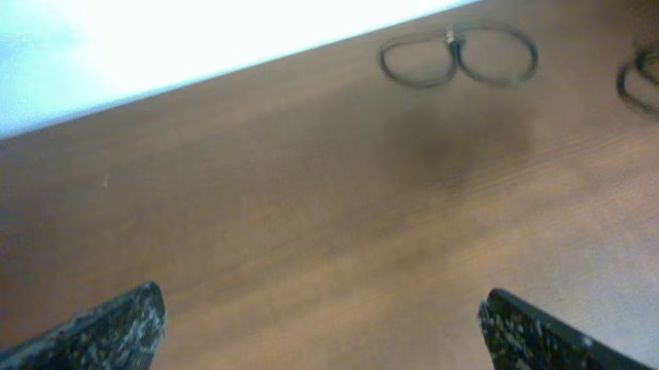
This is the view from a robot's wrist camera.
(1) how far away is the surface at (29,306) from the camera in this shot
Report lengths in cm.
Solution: 39.7 cm.
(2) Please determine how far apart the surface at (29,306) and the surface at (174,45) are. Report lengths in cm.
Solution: 42.8 cm.
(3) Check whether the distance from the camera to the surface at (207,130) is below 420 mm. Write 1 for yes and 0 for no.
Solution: 0
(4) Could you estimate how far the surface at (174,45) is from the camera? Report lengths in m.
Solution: 0.562 m.
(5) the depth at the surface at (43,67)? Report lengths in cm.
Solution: 51.4 cm.
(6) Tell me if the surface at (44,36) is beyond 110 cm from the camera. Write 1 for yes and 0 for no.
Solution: 0
